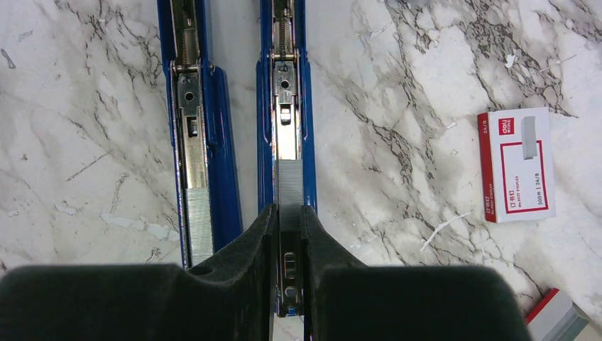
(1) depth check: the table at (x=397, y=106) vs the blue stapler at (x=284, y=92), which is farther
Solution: The table.
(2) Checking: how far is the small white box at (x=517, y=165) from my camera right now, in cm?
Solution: 18.6 cm.
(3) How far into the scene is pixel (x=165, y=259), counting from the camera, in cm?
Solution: 18.4 cm.
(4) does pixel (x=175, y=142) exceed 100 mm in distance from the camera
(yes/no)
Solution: Yes.
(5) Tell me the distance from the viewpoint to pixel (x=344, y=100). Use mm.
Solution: 189 mm.
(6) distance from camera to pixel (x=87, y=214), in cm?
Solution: 18.1 cm.
